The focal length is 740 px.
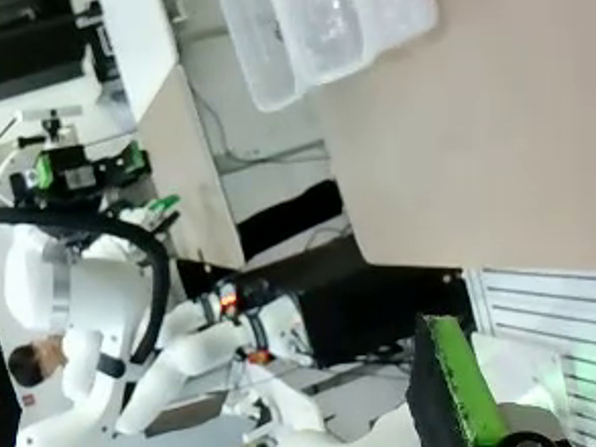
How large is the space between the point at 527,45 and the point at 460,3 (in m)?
0.102

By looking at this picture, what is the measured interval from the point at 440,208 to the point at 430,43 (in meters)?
0.205

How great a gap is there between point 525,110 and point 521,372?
510 mm

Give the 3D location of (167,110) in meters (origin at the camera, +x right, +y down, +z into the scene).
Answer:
(-0.414, -0.361, 2.322)

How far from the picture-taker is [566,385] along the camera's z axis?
986mm

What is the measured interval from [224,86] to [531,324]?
2030 millimetres

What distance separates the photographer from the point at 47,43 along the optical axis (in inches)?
210.91

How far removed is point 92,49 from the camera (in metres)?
5.336

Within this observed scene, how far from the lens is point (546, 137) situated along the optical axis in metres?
0.652

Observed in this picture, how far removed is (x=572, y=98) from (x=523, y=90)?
0.223 feet

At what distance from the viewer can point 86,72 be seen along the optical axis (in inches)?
213.65

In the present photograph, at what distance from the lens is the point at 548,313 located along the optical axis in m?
0.991

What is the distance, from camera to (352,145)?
106.3 cm

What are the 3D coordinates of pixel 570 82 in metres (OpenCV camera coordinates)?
(0.234, -0.115, 0.594)

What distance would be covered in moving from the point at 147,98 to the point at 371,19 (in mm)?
2003

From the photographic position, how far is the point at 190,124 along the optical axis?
210.2cm

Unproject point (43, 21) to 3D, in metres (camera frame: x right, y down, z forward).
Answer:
(-1.941, -1.561, 5.314)

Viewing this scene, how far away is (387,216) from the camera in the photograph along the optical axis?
1040 mm
